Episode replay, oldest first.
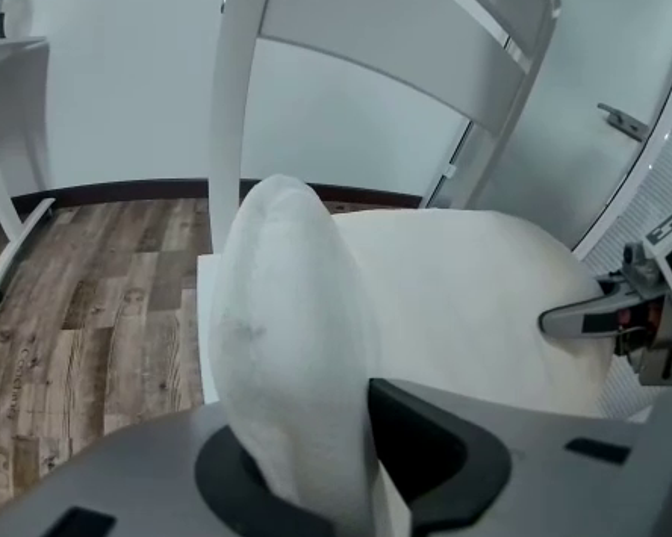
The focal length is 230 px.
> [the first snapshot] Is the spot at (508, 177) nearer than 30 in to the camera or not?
No.
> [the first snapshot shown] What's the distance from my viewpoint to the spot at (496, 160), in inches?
10.9 in.
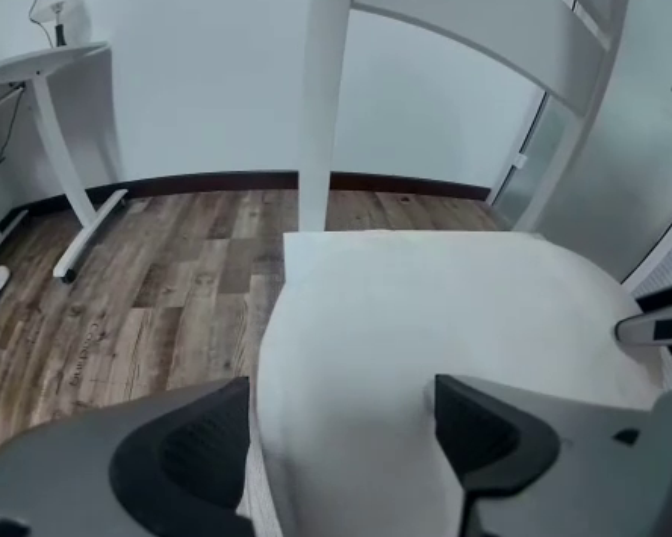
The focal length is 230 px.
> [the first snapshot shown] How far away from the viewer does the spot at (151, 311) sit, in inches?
23.4 in.
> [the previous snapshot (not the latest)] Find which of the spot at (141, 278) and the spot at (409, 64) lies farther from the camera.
The spot at (141, 278).
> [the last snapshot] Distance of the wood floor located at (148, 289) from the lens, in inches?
26.7 in.
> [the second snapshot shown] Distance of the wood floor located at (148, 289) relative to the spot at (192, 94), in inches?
33.1 in.
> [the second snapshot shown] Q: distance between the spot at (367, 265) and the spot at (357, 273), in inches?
0.3 in.
